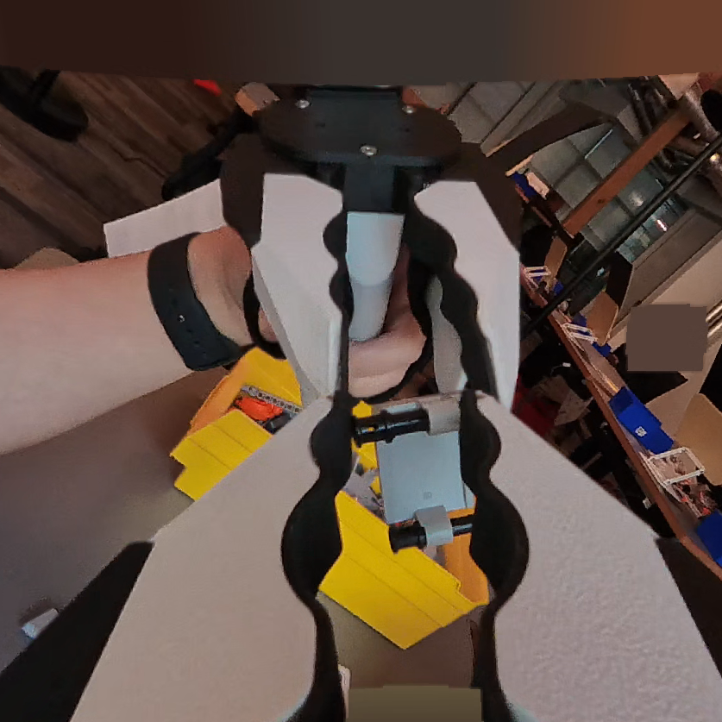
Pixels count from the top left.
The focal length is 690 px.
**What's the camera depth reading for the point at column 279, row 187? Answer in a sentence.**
The depth is 9.2 inches.

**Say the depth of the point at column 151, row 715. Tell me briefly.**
2.7 inches, roughly.

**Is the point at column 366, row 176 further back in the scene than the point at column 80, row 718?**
yes

